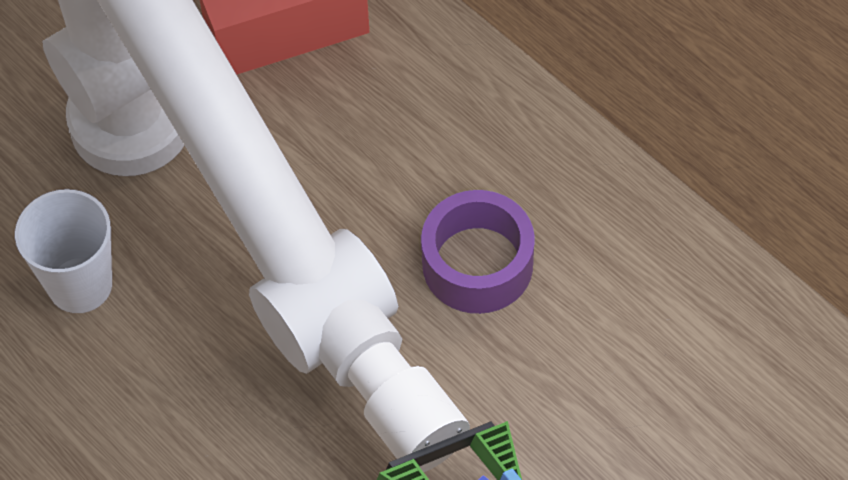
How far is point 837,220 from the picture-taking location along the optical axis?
3118 millimetres

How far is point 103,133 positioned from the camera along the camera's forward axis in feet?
6.733

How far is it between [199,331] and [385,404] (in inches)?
9.85

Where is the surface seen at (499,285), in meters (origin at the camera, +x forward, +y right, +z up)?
(1.953, 0.066, -0.040)

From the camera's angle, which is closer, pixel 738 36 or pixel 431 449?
pixel 431 449

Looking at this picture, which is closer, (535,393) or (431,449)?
(431,449)

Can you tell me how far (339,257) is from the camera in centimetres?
186.7

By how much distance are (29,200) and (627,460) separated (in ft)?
1.979

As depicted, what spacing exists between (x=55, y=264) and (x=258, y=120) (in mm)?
291

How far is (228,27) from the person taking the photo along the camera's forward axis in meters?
2.055

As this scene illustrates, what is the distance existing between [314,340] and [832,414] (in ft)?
1.509

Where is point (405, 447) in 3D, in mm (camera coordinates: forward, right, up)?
(1798, -15, -168)

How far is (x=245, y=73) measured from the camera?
212.4cm

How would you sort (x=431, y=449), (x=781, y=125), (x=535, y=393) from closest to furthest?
1. (x=431, y=449)
2. (x=535, y=393)
3. (x=781, y=125)

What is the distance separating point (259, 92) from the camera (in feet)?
6.933

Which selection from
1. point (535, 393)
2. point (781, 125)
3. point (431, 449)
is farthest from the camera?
point (781, 125)

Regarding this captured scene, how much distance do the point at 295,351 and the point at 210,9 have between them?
0.374 m

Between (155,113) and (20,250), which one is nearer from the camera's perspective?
(20,250)

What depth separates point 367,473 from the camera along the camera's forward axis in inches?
75.48

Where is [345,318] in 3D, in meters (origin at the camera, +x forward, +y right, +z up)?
(1.848, -0.065, -0.065)

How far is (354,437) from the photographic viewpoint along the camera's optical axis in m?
1.934

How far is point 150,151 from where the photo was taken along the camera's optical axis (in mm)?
2044

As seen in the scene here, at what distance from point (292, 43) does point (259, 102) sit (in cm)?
6.5
